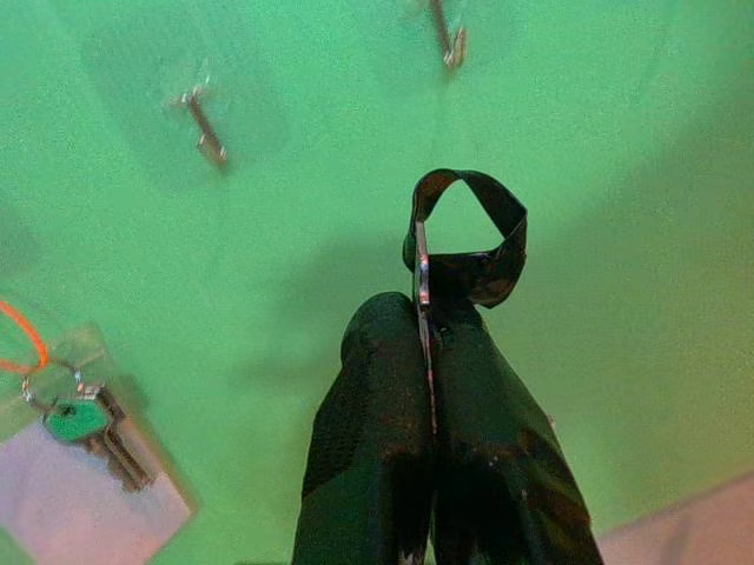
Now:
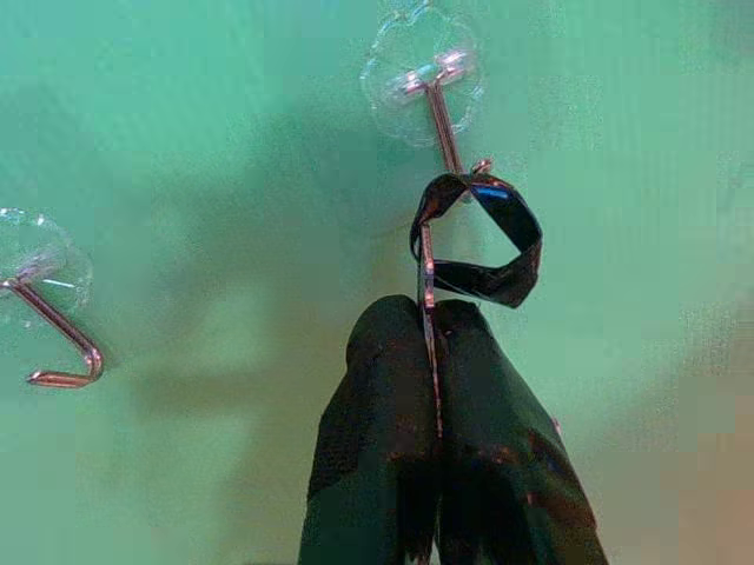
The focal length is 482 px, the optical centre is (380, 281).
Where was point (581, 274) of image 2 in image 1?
[545, 123]
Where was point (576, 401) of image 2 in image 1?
[545, 240]
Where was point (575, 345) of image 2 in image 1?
[542, 185]
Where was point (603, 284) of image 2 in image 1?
[562, 134]
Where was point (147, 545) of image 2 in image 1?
[219, 310]
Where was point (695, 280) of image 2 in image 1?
[632, 144]
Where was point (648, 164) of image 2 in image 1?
[590, 41]
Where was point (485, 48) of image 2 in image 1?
out of view
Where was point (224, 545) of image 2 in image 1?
[273, 324]
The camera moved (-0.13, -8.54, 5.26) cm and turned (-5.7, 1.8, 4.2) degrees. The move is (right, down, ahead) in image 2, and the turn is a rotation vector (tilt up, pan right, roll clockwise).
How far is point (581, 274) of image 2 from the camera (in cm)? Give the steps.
In image 1: (545, 123)
Lens distortion: small
With the camera's turn undone = (545, 123) rotated by (5.7, -1.8, -4.2) degrees = (520, 58)
Disparity in y = 58 - 274 = -216 px
Pixels from centre = 58 - 281 = -223 px
Depth = (focal length * move down - pixels from centre * move ahead) / disparity = (482 * (-8.54) - (-223) * 5.26) / (-216) = (-4116.28 - (-1172.98)) / (-216) = -2943.3 / (-216) = 13.6 cm
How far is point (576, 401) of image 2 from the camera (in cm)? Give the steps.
In image 1: (545, 240)
Lens distortion: small
With the camera's turn undone = (545, 240) rotated by (5.7, -1.8, -4.2) degrees = (525, 180)
Disparity in y = 180 - 401 = -221 px
Pixels from centre = 180 - 281 = -101 px
Depth = (focal length * move down - pixels from centre * move ahead) / disparity = (482 * (-8.54) - (-101) * 5.26) / (-221) = (-4116.28 - (-531.26)) / (-221) = -3585.02 / (-221) = 16.2 cm
